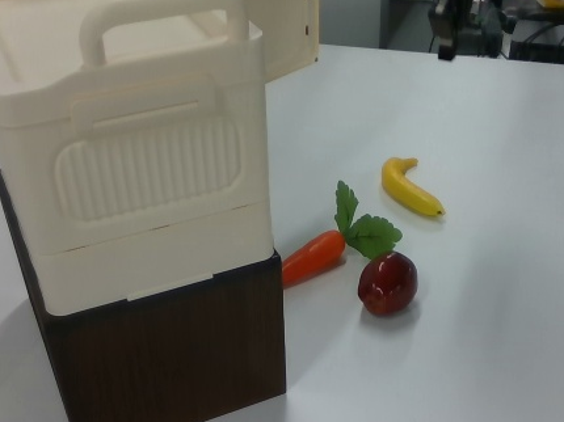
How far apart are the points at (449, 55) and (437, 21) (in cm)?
7.5
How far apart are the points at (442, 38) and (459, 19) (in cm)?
3.9
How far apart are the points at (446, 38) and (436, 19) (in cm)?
6.1
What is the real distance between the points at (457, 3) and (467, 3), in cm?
3.0
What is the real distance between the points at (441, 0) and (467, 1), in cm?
5.8
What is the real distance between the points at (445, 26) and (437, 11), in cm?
2.8
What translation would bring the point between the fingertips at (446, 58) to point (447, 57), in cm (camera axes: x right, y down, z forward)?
-0.2, 0.2, -1.7
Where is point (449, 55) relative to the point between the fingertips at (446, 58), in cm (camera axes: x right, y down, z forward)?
0.0, 0.1, -1.9
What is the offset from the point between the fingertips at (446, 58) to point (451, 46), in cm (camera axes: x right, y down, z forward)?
0.3, -1.1, -2.1
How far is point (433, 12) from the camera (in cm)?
101.5
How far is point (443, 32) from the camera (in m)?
1.056
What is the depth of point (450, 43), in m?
1.080
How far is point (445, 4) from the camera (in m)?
1.013
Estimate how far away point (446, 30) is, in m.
1.042
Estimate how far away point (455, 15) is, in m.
1.056
